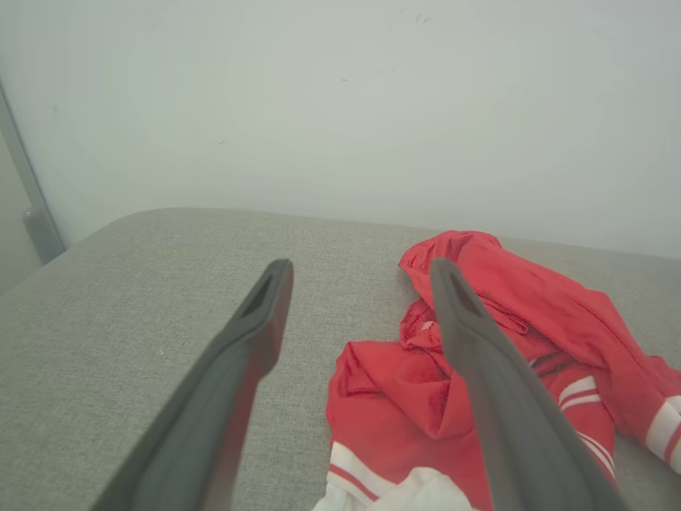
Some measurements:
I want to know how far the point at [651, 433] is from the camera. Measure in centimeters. 17.7 cm.
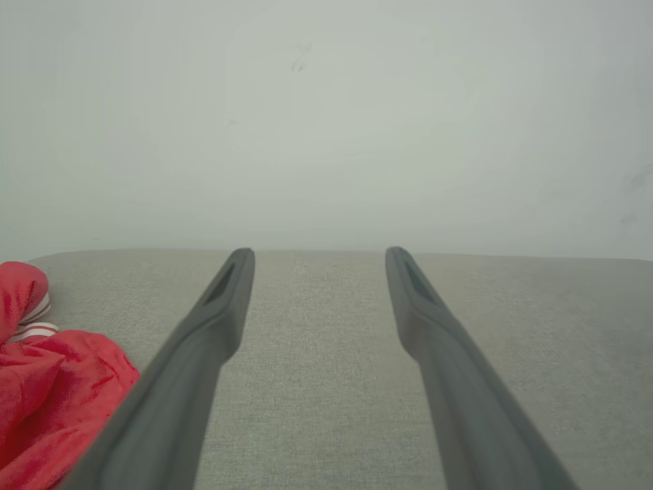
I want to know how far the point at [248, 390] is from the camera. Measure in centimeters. 26.2 cm.
